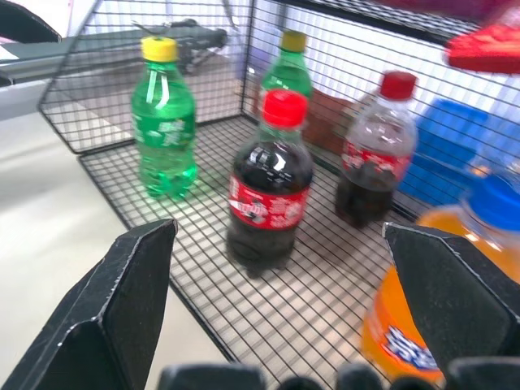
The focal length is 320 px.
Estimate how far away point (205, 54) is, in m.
0.723
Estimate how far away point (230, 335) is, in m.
0.253
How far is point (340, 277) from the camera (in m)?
0.304
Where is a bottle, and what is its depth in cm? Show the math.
Pixel: (163, 101)
Edge pixels: (161, 37), (165, 195)
Apparent size = √((165 - 161)² + (195 - 37)²) = 158 px
Real size ≈ 16.4 cm
Depth = focal length × real size / apparent size = 320 × 16.4 / 158 = 33.2 cm
